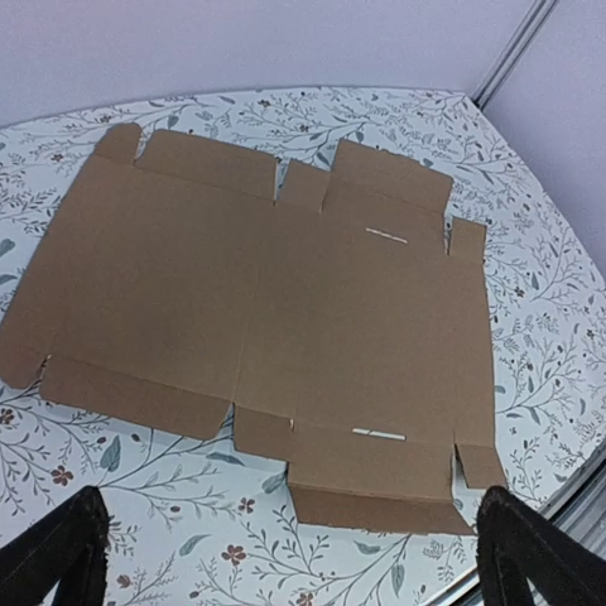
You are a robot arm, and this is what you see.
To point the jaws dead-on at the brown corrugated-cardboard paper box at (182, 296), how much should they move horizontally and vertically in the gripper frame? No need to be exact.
Move the gripper 11 centimeters to the left and 9 centimeters down.
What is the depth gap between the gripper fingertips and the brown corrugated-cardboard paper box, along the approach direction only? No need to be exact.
Looks like 33 centimeters.
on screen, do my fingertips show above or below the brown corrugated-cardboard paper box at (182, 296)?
The fingertips appear below the brown corrugated-cardboard paper box at (182, 296) in the 2D image.
